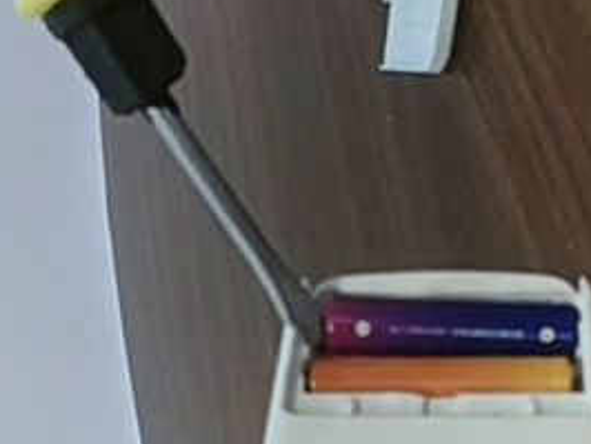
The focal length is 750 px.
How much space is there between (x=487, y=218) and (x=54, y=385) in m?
0.48

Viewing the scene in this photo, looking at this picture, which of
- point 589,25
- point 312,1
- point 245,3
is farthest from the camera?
point 245,3

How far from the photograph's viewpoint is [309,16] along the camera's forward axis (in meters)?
0.28

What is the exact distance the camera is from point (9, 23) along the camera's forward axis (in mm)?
696

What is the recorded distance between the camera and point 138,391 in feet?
1.83

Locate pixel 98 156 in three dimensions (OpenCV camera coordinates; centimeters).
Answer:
(-17.9, -6.2, 66.8)

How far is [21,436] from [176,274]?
22.8cm

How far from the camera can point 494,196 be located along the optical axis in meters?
0.18

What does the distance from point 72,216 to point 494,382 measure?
0.57 metres

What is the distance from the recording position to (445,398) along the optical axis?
0.11 metres

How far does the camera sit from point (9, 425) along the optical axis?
55.1cm

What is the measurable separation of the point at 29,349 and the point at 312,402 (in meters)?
0.52

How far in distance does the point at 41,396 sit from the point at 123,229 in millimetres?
148

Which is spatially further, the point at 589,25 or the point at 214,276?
the point at 214,276

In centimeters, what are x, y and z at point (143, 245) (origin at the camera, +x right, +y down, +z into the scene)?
(-10.5, 1.4, 51.3)

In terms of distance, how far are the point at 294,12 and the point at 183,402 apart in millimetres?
253

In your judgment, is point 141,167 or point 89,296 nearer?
point 141,167

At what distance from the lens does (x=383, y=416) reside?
109mm

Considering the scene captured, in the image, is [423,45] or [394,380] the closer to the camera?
[394,380]

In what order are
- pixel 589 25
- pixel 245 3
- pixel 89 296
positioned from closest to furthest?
pixel 589 25, pixel 245 3, pixel 89 296

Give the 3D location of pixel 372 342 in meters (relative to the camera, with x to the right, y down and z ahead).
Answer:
(0.013, 0.020, 0.123)

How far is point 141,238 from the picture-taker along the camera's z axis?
0.52m

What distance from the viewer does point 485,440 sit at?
10.1cm
